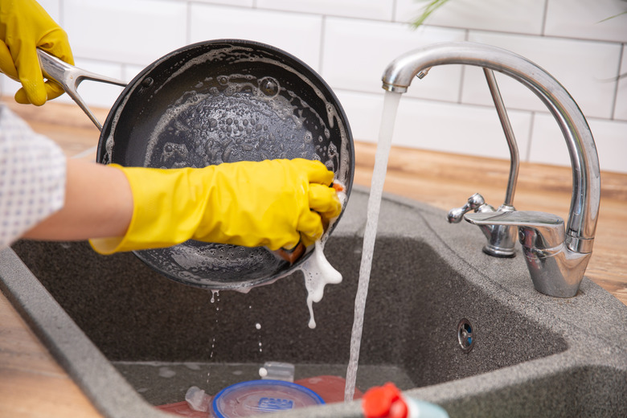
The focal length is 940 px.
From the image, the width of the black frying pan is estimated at 26.6 cm.
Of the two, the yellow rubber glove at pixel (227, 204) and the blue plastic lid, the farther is the blue plastic lid.
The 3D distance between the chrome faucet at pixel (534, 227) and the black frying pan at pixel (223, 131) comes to 34.5 cm.
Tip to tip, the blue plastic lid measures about 12.6 cm.
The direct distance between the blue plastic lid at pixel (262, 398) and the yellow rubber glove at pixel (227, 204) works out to 33.1 cm.
